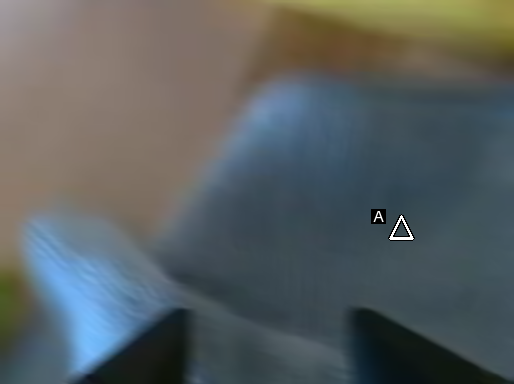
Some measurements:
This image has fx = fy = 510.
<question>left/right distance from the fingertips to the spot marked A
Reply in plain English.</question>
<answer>Roughly 4 cm right for the spot marked A.</answer>
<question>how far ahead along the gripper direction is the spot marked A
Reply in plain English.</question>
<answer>5 cm from the fingertips.</answer>
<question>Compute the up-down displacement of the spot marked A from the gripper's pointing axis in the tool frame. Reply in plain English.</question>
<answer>Looks like 1 cm up.</answer>
